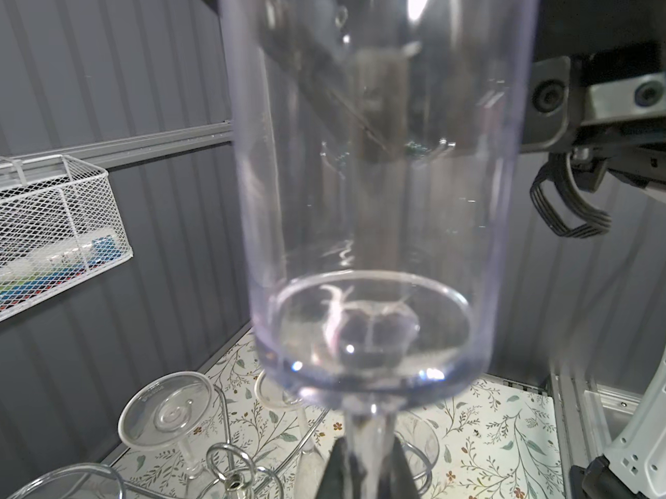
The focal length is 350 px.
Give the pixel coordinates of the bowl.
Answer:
(378, 161)

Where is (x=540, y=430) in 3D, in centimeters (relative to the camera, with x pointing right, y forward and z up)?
(38.5, 60.1, -31.3)

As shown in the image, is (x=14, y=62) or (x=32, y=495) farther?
(x=14, y=62)

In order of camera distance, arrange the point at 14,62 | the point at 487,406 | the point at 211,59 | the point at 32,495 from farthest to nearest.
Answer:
the point at 211,59
the point at 487,406
the point at 14,62
the point at 32,495

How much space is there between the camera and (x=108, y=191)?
45.7 centimetres

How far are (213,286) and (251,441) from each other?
1.110ft

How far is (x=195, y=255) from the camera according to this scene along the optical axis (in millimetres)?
764

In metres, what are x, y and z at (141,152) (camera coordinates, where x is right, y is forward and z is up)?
(-0.311, 0.609, 0.149)

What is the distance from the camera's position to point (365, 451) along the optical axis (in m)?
0.082

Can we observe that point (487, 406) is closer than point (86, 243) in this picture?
No

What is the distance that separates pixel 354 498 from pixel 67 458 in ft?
2.354

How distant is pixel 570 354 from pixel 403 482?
0.800 metres

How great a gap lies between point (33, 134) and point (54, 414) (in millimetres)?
383

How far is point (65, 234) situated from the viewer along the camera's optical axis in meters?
0.441

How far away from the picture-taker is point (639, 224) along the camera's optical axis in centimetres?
55.0

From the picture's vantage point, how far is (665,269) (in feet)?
1.827

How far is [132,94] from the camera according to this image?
591mm

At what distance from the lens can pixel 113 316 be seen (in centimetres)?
62.5
